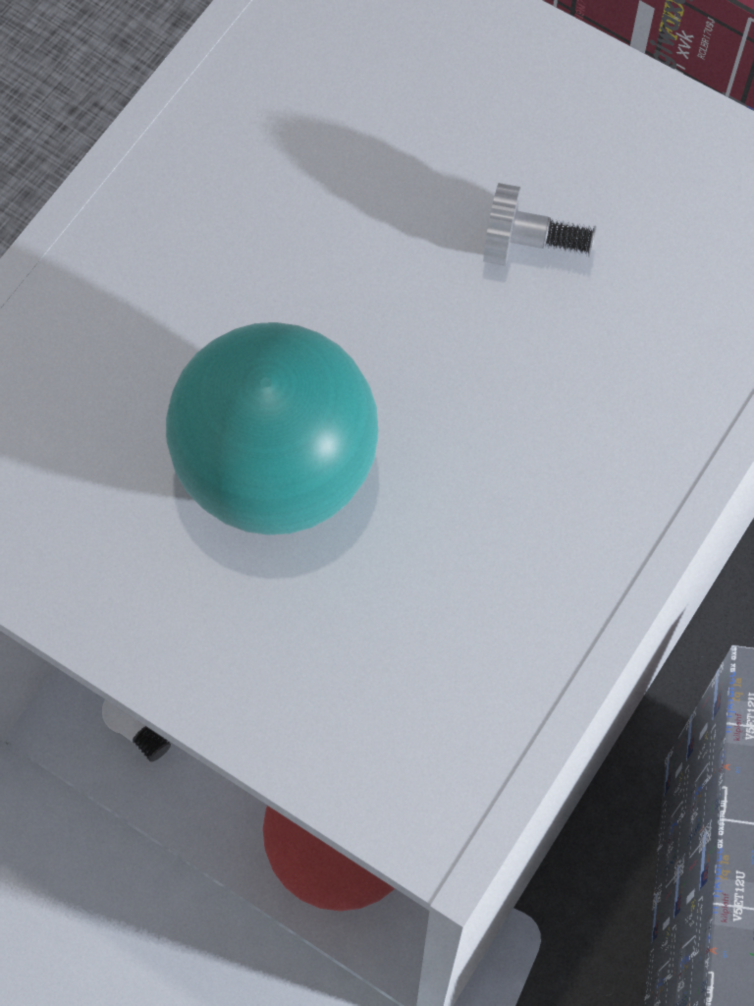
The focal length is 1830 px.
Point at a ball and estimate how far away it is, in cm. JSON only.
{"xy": [272, 428], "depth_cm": 57.3}
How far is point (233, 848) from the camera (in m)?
0.899
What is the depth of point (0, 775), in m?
0.926
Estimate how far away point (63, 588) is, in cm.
62.5
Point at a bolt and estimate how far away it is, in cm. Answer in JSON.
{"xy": [528, 229], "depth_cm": 65.4}
